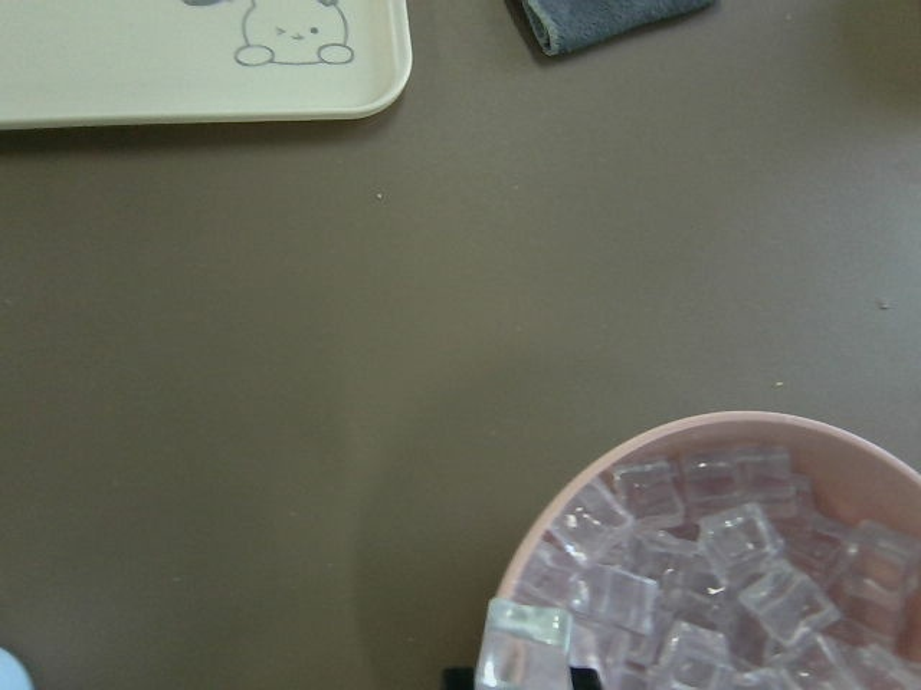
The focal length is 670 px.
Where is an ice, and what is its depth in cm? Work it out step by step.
Location: (525, 638)
Edge pixels: (482, 644), (567, 644)
Span in the image = 567 - 482 = 85 px
Physical span ≈ 2.1 cm
Distance = focal length · physical span / span in the image = 670 · 2.1 / 85 = 16.6 cm
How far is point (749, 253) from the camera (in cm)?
36.0
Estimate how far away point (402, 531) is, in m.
0.304
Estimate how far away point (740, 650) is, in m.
0.257
